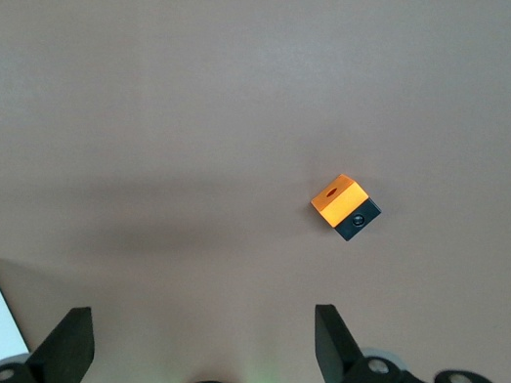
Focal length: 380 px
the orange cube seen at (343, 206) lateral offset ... 18.7 cm to the right
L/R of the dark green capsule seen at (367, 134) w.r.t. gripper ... no dark green capsule visible
